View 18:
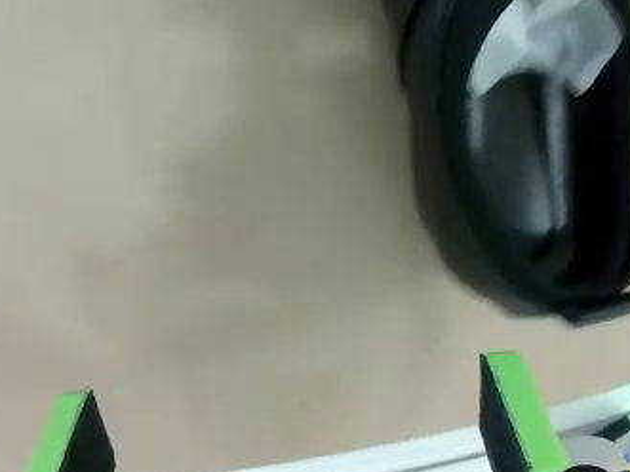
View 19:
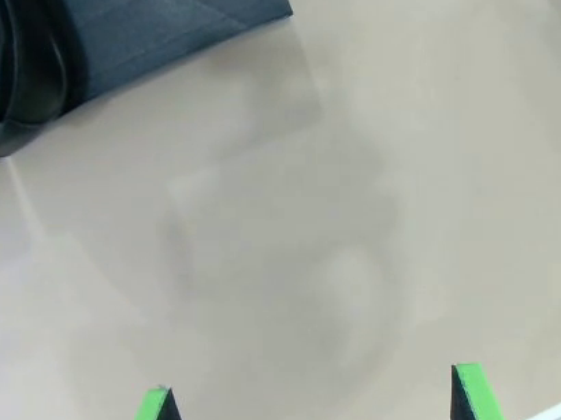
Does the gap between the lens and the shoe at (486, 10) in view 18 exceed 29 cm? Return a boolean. false
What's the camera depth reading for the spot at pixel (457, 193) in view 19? around 34.3 cm
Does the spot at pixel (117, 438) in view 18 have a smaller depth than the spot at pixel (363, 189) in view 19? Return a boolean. true
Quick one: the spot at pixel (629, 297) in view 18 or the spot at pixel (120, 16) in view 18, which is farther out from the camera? the spot at pixel (120, 16) in view 18
